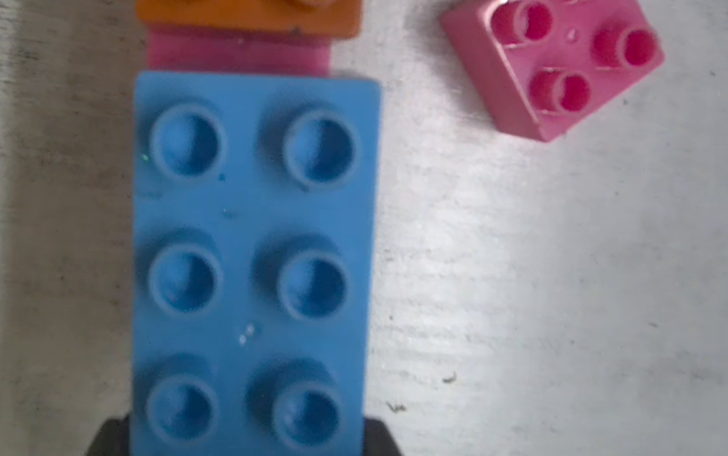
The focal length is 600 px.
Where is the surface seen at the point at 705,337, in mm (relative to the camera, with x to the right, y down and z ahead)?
(85, 24, 182)

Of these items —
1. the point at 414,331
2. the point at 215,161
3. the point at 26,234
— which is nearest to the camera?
the point at 215,161

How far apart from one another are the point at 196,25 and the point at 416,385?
4.39 inches

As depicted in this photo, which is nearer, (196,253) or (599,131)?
(196,253)

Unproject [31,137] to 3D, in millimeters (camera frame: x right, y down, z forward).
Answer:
(-75, -18, 123)

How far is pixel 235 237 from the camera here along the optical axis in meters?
0.081

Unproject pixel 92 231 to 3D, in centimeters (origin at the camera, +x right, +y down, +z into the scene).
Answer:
(-6.3, 0.1, 13.2)

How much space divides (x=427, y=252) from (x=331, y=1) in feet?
0.290

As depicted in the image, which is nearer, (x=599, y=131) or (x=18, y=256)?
(x=18, y=256)

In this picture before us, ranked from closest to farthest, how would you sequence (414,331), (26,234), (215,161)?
(215,161) → (26,234) → (414,331)

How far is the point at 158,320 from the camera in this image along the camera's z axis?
0.081 meters

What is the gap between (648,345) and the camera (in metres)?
0.178

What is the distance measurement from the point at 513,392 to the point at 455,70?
0.256 feet

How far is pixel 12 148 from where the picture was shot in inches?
4.81

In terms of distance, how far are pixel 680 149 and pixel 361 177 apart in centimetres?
11.5

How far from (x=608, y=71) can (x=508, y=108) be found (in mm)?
21

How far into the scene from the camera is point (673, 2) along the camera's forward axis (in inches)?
6.20

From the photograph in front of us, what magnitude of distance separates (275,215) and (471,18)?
7.2 cm

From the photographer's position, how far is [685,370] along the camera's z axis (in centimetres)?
18.2

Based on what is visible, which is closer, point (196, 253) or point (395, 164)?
point (196, 253)

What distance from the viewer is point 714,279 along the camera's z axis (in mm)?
178

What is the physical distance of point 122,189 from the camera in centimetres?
13.1

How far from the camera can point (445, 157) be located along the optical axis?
0.495 feet
